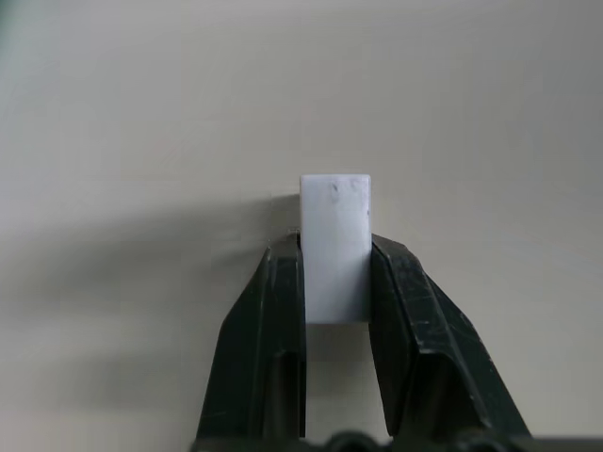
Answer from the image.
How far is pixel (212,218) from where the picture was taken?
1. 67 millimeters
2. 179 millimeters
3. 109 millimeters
3
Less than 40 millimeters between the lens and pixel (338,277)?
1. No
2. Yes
1
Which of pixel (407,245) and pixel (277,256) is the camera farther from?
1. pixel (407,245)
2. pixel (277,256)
1
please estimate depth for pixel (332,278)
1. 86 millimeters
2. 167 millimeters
1
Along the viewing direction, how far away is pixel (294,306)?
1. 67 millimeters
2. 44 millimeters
1
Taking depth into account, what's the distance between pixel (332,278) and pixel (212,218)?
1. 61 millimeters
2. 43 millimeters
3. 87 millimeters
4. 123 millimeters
2
